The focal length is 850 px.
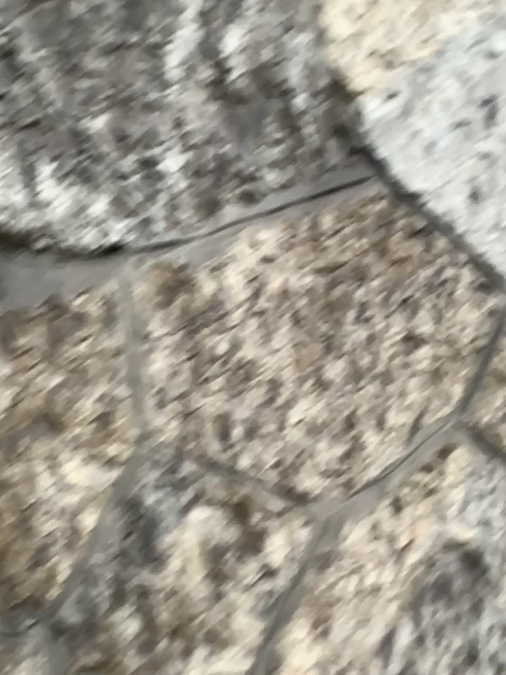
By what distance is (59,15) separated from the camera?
2.95 ft

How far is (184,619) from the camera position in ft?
3.38

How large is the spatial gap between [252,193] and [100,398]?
0.29 meters

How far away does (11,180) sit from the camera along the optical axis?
91 centimetres

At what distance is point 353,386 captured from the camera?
3.40ft

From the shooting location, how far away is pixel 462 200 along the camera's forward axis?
40.7 inches

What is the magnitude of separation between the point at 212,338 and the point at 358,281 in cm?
19

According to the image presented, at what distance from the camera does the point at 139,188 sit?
0.95 metres

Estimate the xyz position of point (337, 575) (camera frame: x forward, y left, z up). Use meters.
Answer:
(1.07, -0.11, -0.29)

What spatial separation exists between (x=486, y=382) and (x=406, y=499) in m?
0.18

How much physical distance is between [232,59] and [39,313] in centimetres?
36

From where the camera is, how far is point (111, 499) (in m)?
0.99

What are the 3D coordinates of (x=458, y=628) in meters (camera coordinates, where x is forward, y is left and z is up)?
(1.13, -0.27, -0.38)

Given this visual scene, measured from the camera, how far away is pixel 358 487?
106cm

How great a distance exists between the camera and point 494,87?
3.36 ft

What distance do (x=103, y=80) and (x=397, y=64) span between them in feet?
1.15

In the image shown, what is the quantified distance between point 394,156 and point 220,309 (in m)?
0.28

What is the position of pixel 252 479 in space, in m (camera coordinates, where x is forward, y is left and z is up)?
(1.02, 0.00, -0.17)
